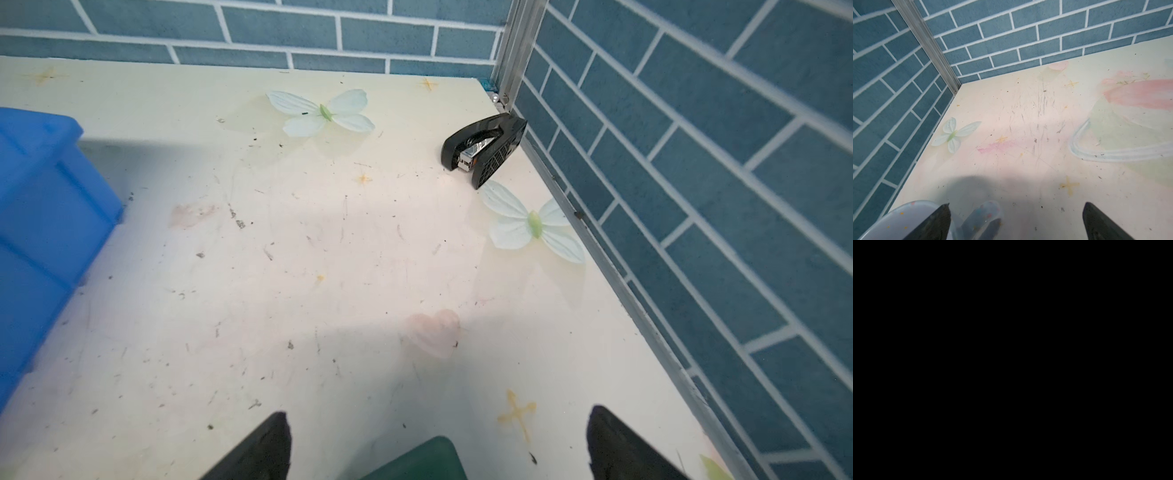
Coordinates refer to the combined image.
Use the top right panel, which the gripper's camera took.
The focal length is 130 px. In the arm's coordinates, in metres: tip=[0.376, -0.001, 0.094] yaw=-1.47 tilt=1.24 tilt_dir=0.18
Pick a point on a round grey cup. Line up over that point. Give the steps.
Round grey cup: pixel (911, 218)
Spot straight below the gripper: (1033, 228)
Error right in the picture ≈ -0.112 m
Error up in the picture ≈ 0.004 m
Picture right, in the arm's axes = (cos(yaw), sin(yaw)) = (cos(-1.47), sin(-1.47)) = (0.101, -0.995)
Picture up, in the arm's axes = (-sin(yaw), cos(yaw)) = (0.995, 0.101)
Move = error right * picture right + error up * picture up = -0.112 * (0.101, -0.995) + 0.004 * (0.995, 0.101) = (-0.007, 0.112) m
Target = tip + move = (0.376, -0.001) + (-0.007, 0.112) = (0.369, 0.111) m
Length of the move = sqrt((-0.007)^2 + 0.112^2) = 0.112 m
Already lined up (within 0.02 m)? 0.112 >= 0.02, so no
